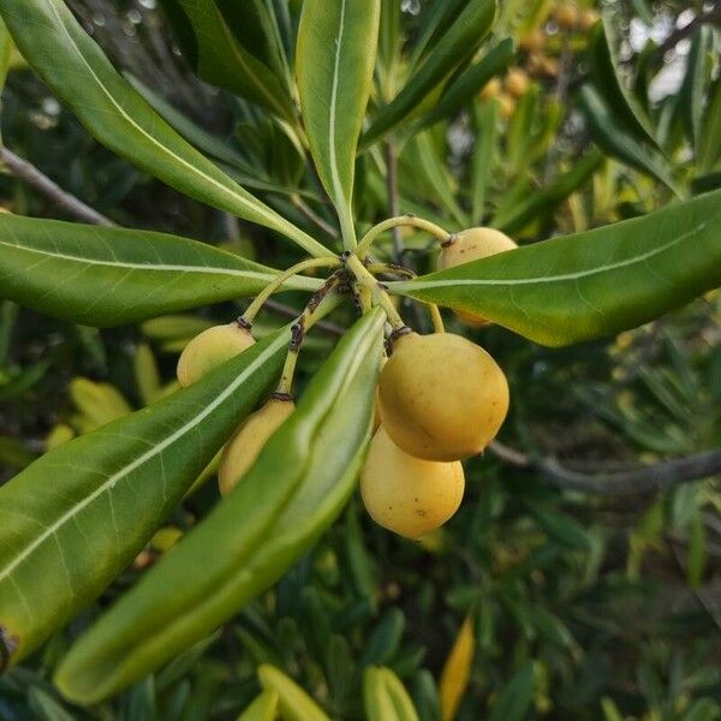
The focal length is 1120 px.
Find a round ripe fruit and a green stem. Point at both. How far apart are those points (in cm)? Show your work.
Round ripe fruit: pixel (441, 397), depth ≈ 13.3 cm
Green stem: pixel (304, 327), depth ≈ 14.6 cm
Difference in the image plane ≈ 1.9 cm
Depth difference = 14.6 - 13.3 = 1.3 cm
Total distance = sqrt(difference in the image plane^2 + depth difference^2) = sqrt(1.9^2 + 1.3^2) = 2.3 cm
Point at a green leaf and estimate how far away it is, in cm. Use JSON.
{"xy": [243, 526], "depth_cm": 11.0}
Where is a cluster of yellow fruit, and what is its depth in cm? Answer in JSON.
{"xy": [409, 409], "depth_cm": 13.3}
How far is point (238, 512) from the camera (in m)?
0.11
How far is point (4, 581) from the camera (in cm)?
12.8
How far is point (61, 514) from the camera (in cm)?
13.3
